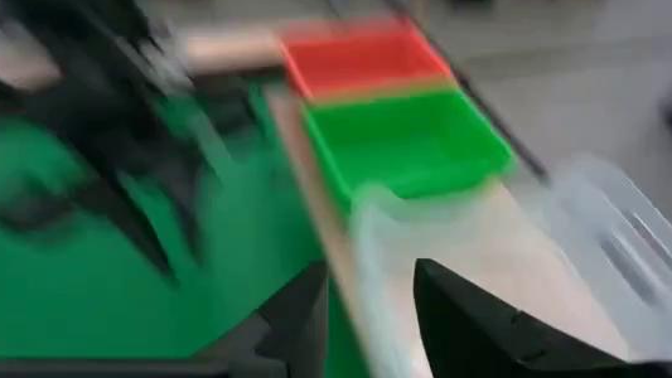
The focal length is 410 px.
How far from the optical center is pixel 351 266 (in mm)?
331

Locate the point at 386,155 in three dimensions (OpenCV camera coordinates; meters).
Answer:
(0.049, -0.032, 0.401)

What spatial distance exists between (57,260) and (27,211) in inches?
9.05

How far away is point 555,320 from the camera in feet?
1.03

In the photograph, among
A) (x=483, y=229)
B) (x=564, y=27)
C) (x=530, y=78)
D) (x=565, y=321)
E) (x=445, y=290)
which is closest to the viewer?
(x=445, y=290)

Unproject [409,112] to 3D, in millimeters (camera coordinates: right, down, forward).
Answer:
(71, -74, 400)

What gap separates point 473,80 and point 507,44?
459 millimetres

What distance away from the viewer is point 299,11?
2.31 metres

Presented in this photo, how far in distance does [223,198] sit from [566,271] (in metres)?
0.40

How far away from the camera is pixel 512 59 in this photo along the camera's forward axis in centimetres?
227.0

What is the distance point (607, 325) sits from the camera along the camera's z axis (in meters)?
0.32

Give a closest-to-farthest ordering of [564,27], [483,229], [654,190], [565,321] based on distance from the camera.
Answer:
[565,321]
[483,229]
[654,190]
[564,27]

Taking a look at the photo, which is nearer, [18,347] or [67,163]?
[18,347]

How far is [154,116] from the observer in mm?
276

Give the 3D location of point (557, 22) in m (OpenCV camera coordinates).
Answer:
(1.392, -1.048, 2.600)

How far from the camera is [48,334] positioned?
41.0 cm

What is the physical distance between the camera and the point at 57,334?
0.41 m

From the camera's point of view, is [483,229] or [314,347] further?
[483,229]

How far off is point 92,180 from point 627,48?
302.0cm

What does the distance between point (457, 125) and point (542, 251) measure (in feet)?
0.45

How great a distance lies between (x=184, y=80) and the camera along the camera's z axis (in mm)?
657

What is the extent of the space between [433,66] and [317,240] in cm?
24.8

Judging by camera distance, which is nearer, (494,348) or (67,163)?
(494,348)
